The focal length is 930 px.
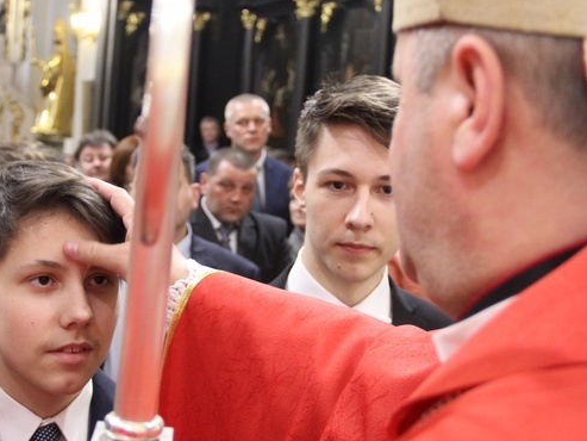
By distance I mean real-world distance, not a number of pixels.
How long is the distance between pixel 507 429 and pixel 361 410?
65cm

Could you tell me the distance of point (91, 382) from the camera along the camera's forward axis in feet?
6.43

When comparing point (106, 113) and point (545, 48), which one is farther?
point (106, 113)

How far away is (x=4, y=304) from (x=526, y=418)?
121 cm

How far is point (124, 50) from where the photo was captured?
515 inches

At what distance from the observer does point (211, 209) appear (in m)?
5.34

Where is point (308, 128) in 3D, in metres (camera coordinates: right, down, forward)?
(0.04, -0.26, 2.67)

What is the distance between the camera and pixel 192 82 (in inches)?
510

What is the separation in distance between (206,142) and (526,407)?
8.97 metres

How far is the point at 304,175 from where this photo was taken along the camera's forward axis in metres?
2.78

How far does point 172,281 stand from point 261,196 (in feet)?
16.7

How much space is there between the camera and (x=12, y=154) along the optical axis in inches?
181

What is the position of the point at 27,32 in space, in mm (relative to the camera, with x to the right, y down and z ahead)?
(-5150, -3636, 18054)

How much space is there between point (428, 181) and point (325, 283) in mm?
1535

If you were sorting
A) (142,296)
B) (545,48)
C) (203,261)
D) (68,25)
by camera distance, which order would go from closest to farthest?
1. (142,296)
2. (545,48)
3. (203,261)
4. (68,25)

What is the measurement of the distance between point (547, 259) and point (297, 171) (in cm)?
192

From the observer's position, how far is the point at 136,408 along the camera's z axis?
0.80 metres

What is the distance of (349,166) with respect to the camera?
2.51 meters

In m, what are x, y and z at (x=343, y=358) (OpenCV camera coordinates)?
(0.09, 0.24, 1.64)

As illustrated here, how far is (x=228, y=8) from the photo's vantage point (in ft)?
42.8

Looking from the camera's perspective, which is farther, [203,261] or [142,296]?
[203,261]

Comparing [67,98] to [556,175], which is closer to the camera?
[556,175]

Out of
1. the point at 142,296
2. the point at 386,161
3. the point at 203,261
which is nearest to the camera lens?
the point at 142,296
